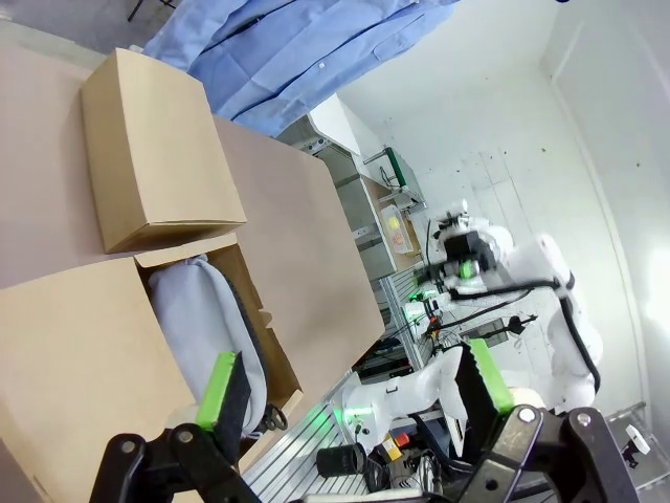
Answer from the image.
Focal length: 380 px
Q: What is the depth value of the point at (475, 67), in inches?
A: 110.1 in
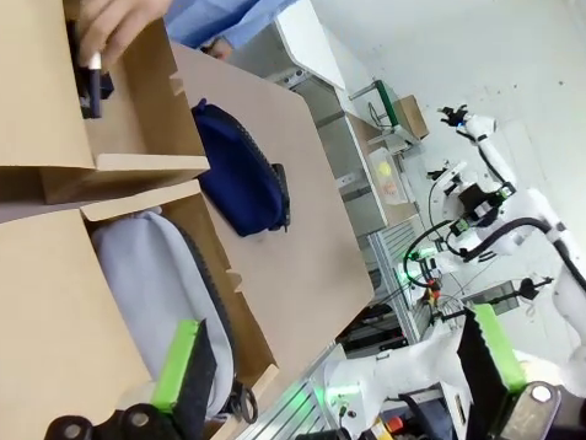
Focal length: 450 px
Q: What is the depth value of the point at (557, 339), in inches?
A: 107.6 in
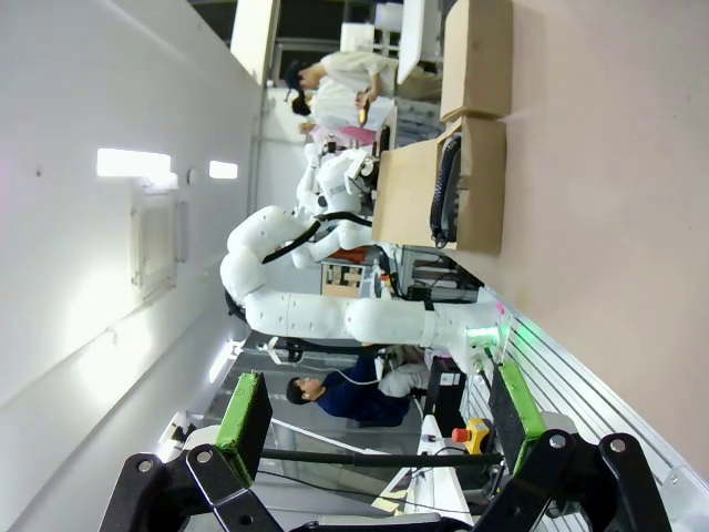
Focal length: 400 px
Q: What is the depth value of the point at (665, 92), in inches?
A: 10.7 in
